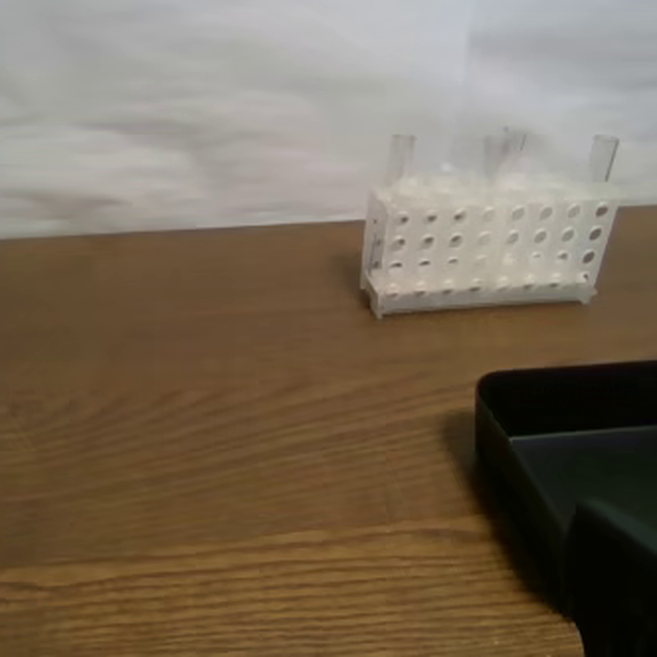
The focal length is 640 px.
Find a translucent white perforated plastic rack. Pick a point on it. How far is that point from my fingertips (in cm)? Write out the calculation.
Where the fingertips would meet: at (248, 539), depth ≈ 9.7 cm
Translucent white perforated plastic rack: at (489, 240), depth ≈ 46.9 cm
Forward = object depth - fingertip depth = 46.9 - 9.7 = 37.2 cm
Right of the fingertips ≈ 17.7 cm
Down from the fingertips ≈ -8.2 cm
Straight-line distance = sqrt(forward^2 + right^2 + down^2) = sqrt(37.2^2 + 17.7^2 + (-8.2)^2) = 42.0 cm
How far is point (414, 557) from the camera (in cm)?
29.9
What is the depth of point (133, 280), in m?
0.54
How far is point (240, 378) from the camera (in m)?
0.42
